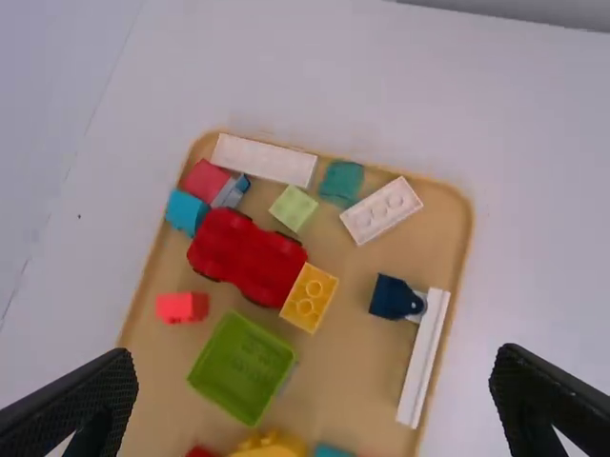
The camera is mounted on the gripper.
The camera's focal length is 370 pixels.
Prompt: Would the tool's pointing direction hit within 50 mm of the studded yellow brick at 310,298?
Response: no

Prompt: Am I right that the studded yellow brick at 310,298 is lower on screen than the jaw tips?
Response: no

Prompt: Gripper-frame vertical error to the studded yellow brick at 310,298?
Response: down 108 mm

